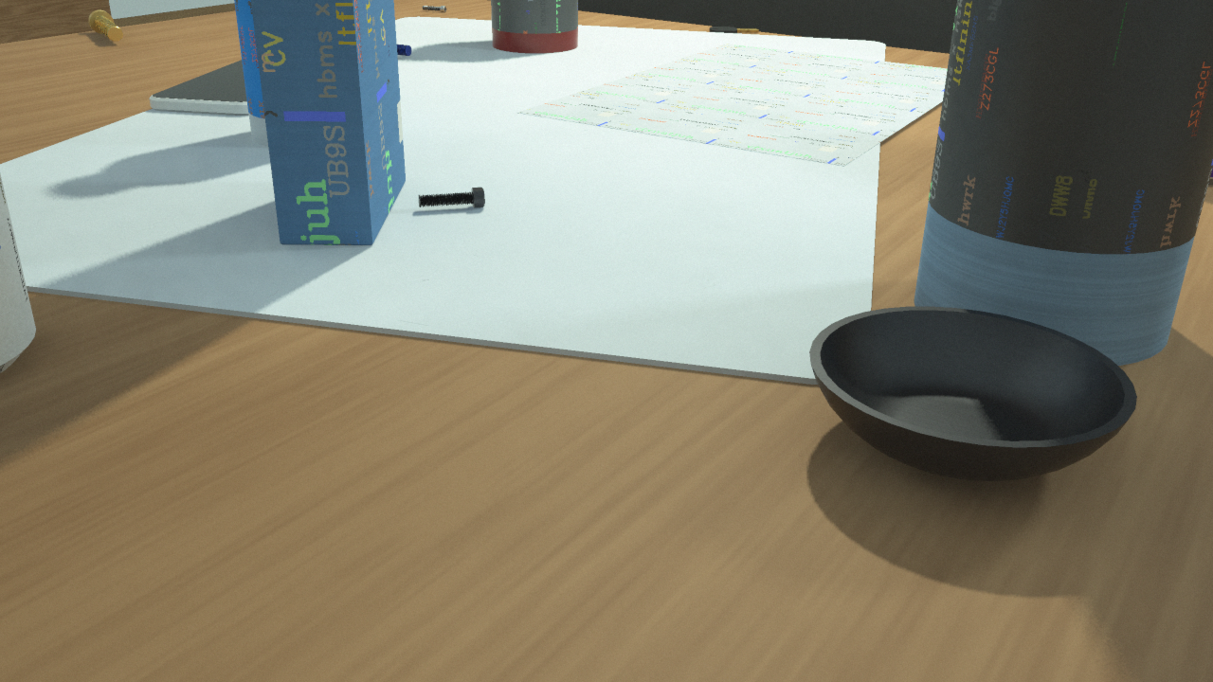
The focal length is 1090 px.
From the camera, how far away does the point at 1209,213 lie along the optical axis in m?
0.512

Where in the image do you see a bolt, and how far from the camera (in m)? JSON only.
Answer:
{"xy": [454, 199], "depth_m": 0.491}

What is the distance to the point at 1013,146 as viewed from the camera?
0.342 meters

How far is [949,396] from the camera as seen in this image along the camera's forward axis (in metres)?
0.332

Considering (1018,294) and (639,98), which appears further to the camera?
(639,98)

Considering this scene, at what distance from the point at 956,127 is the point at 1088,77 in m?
0.047

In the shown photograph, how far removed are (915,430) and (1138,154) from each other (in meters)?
0.129

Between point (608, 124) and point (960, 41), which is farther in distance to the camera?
point (608, 124)

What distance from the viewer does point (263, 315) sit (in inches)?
15.20

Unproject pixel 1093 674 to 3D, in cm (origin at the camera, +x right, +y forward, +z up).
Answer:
(10.2, 22.8, -7.0)

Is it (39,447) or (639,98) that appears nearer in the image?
(39,447)

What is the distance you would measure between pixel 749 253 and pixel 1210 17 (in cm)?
18.6

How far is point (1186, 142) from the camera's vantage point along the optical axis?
1.089ft

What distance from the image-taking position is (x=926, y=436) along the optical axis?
0.271 m

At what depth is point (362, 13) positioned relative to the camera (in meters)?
0.426

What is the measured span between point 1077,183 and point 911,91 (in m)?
0.424

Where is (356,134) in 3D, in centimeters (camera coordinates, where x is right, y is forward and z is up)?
(-9.9, 43.0, 8.2)

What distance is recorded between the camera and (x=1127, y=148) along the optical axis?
32.9cm
